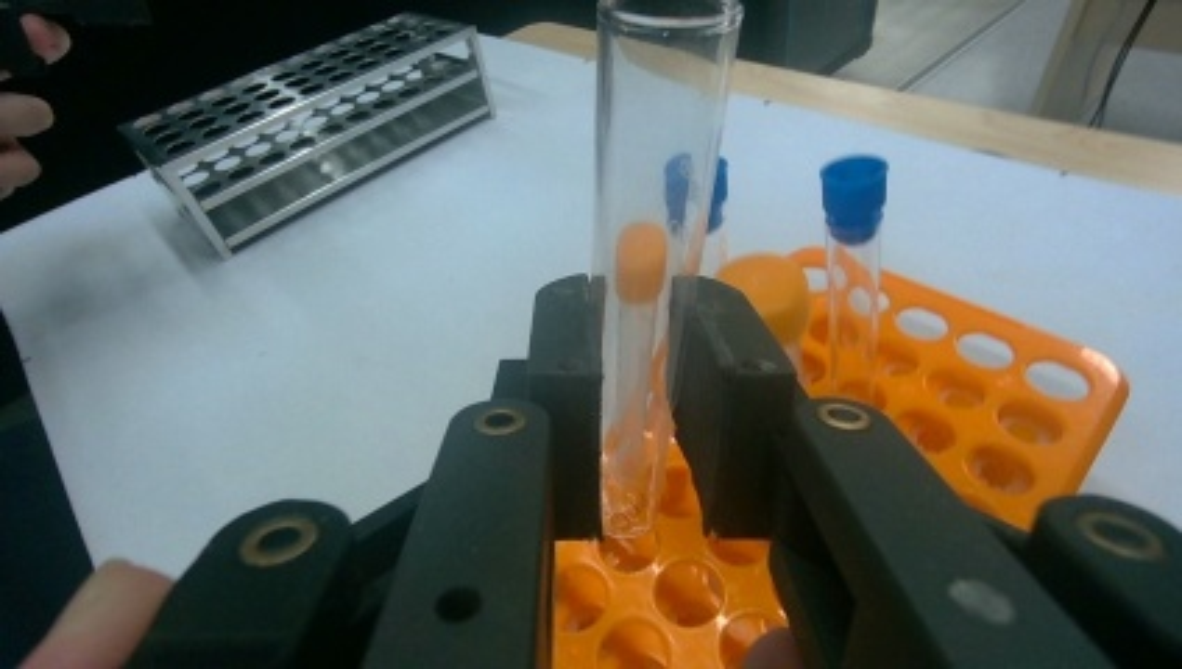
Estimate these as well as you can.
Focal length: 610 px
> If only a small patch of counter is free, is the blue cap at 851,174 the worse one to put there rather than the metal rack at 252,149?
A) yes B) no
B
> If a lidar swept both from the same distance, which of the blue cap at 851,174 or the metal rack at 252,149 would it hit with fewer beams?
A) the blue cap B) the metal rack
A
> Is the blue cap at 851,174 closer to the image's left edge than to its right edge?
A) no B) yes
A
